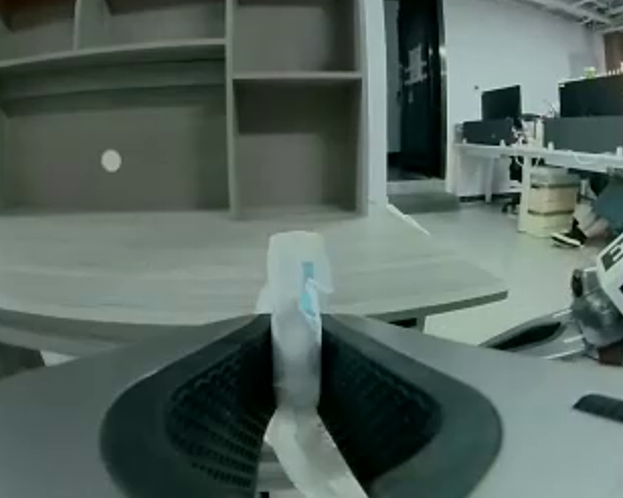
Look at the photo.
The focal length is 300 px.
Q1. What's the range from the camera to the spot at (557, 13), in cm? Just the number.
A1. 292.8

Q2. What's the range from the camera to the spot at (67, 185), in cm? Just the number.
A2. 60.7

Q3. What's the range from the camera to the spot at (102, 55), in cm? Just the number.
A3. 42.9

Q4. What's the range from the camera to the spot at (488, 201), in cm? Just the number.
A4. 380.7

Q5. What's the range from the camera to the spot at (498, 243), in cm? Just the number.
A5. 247.4

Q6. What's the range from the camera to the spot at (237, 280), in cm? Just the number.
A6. 35.6

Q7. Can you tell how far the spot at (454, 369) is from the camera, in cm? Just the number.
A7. 7.3

